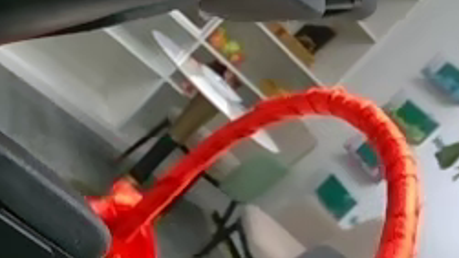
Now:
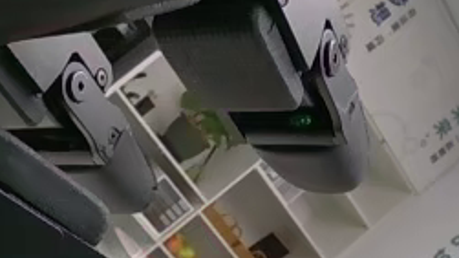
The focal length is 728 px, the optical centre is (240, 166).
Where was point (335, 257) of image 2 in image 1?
[385, 33]
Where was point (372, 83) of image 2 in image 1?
out of view
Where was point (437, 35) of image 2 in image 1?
out of view
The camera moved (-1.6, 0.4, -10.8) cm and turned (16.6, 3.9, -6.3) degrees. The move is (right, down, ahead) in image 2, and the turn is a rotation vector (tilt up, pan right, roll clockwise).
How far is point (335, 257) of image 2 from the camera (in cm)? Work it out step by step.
In image 1: (385, 33)
Lens distortion: small
Without the rotation = (385, 33) rotated by (-16.6, -3.9, 6.3) degrees = (335, 259)
Shift in y = 259 - 257 = 2 px, too small to triangulate
Depth by eye ≈ 422.8 cm
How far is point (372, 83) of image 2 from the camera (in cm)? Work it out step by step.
In image 1: out of view, so can't triangulate
Depth by eye ≈ 405.0 cm
